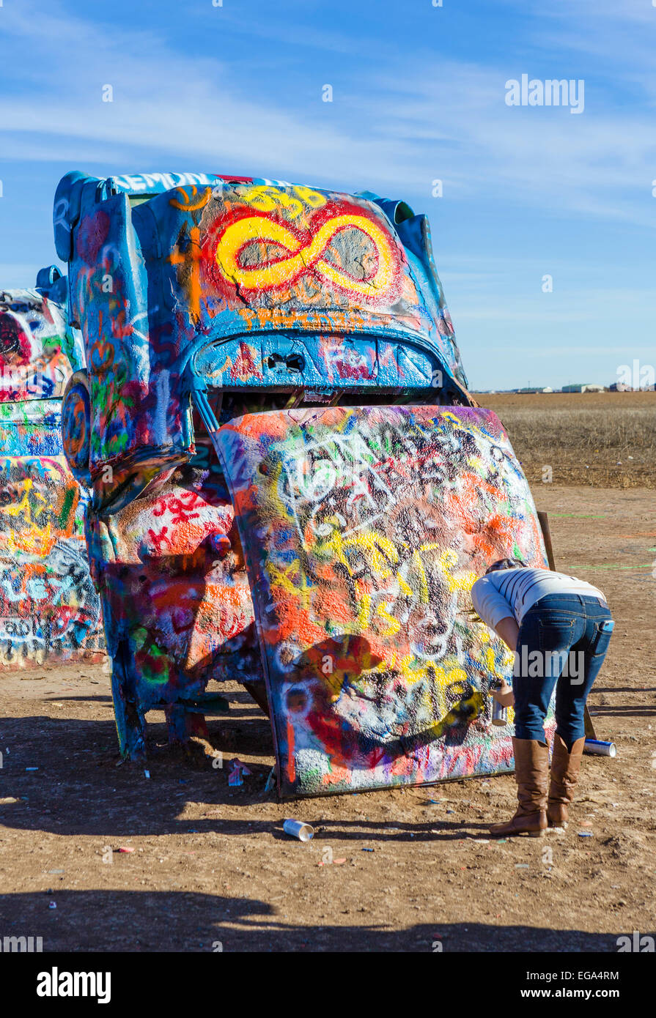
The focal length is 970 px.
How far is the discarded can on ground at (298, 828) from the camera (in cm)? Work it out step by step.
Edge pixels: (282, 824), (314, 836)
Actual size: about 16.6 cm
Size in pixels = sqrt((314 - 282)^2 + (836 - 824)^2) = 34 px
Depth = focal length * actual size / size in pixels = 970 * 16.6 / 34 = 473.6 cm
